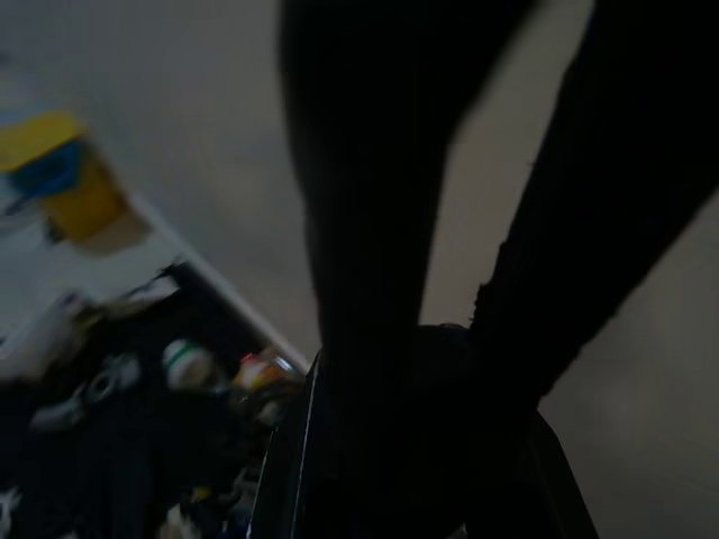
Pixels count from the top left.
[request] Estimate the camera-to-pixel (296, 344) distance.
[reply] 47.4 centimeters
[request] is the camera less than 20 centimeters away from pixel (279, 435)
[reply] Yes
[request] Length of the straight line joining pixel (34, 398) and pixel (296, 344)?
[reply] 32.8 centimeters
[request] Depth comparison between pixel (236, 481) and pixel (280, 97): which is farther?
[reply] Pixel (236, 481)
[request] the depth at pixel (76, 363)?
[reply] 56.0 centimeters
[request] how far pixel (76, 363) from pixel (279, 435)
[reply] 58.0 centimeters
